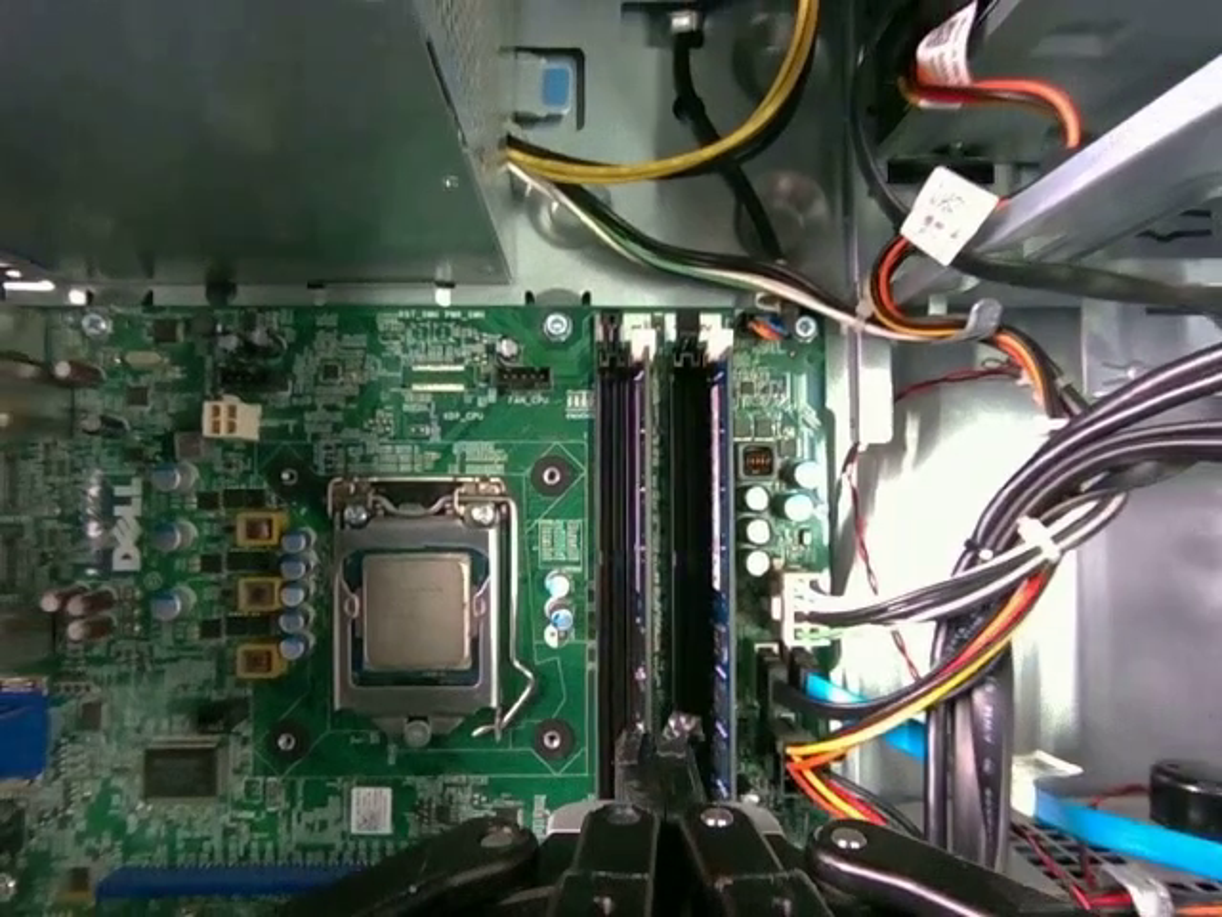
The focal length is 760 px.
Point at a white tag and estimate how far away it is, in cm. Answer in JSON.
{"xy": [951, 209], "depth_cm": 14.9}
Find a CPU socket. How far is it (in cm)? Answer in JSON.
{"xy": [422, 543], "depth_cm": 21.2}
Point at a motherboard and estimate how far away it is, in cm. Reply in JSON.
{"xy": [358, 572], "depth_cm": 21.1}
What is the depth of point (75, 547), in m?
0.214
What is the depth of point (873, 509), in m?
0.234
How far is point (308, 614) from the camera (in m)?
0.213
